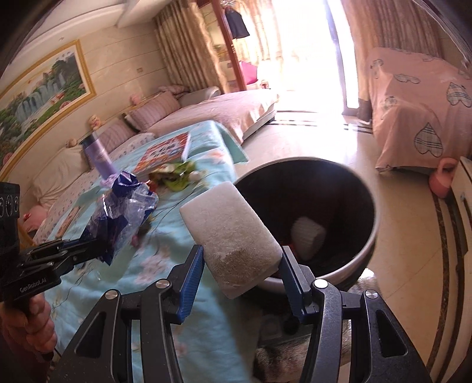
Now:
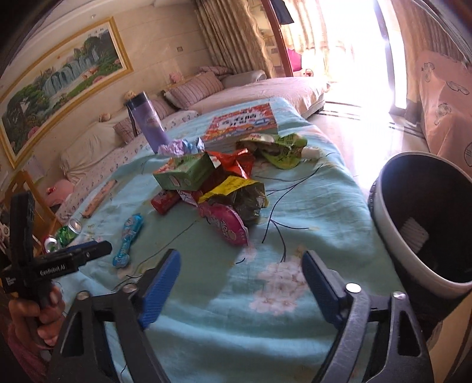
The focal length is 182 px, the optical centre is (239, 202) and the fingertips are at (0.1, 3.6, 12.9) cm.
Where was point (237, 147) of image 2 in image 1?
[149, 178]
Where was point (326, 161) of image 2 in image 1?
[202, 181]
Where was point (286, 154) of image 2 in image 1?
[180, 179]
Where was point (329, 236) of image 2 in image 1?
[180, 237]
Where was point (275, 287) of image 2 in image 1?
[147, 270]
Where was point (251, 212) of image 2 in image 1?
[139, 226]
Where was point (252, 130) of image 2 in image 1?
[164, 161]
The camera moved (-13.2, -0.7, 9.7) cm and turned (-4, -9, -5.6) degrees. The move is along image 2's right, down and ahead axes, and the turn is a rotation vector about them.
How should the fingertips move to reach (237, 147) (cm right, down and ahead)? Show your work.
Match in image 1: (149, 178)
Lens distortion: too large to triangulate
Depth ≈ 30.0 cm
Right of the camera ≈ -0.5 cm
Down from the camera ≈ -9.3 cm
From the fingertips = (right, down, depth) − fingertips = (-0.5, -9.3, 30.0) − (0.1, 3.6, 12.9) = (-0.6, -12.9, 17.1) cm
If I closed now, would that point be between the fingertips? no
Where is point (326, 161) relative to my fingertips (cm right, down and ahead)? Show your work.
Match in image 1: (202, 181)
Lens distortion: too large to triangulate
Depth ≈ 23.0 cm
Right of the camera ≈ 12.1 cm
Down from the camera ≈ -5.7 cm
From the fingertips = (right, down, depth) − fingertips = (12.1, -5.7, 23.0) − (0.1, 3.6, 12.9) = (12.0, -9.3, 10.1) cm
If I closed now, would that point be between the fingertips? no
